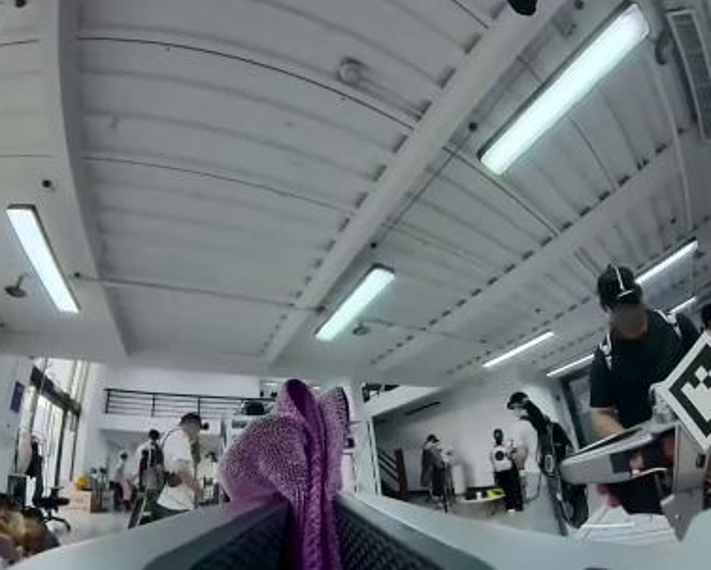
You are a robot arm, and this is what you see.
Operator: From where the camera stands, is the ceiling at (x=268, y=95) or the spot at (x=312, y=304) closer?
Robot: It looks like the ceiling at (x=268, y=95) is nearer.
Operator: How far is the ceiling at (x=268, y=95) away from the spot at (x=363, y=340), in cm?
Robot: It's about 326 cm.
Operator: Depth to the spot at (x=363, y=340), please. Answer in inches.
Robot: It's about 159 in away.
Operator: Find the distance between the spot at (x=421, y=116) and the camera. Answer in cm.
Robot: 167 cm or so.
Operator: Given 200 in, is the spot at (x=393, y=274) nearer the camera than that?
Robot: yes
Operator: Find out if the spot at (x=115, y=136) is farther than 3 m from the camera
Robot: no
